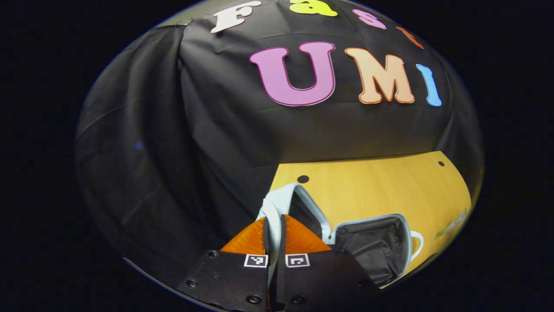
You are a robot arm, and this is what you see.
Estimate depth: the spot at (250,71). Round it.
I'd estimate 0.31m.
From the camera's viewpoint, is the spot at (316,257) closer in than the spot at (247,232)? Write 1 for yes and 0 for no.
1
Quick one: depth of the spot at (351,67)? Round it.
0.24m.
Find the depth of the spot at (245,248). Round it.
0.08m or so.
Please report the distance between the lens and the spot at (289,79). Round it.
I'd estimate 0.30m.
